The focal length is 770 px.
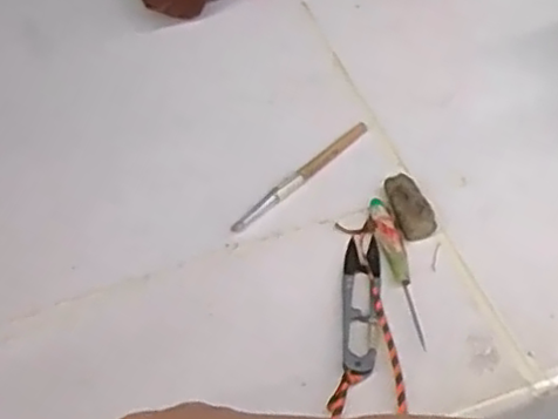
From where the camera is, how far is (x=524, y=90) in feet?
1.94

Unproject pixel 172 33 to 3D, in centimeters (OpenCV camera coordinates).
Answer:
(-9.3, -15.5, 67.5)

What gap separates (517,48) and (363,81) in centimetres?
13.4

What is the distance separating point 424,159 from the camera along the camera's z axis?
1.789ft

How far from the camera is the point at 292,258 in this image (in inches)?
19.85

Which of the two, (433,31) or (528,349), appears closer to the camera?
(528,349)

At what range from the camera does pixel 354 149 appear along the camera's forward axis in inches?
21.91

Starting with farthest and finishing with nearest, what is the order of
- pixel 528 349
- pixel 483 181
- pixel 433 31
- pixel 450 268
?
pixel 433 31, pixel 483 181, pixel 450 268, pixel 528 349

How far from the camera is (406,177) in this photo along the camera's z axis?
1.715 feet

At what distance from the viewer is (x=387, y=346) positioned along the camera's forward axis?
44.0cm

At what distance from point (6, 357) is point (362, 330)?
0.22 meters

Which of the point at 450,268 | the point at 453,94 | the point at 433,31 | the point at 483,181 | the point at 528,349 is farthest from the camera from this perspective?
the point at 433,31

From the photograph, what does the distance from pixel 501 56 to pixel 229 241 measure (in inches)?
11.10

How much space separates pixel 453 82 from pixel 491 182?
0.11 metres

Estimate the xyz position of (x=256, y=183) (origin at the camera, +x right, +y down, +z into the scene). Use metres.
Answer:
(-0.016, -0.018, 0.536)

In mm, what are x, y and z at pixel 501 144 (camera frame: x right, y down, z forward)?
(161, -47, 551)

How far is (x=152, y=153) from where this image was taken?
0.56 meters

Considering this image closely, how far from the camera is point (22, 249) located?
528 mm

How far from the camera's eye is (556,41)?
624 mm

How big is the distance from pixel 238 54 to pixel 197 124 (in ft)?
0.32

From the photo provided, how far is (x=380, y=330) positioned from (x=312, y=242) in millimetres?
88

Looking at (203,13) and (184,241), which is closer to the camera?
(184,241)
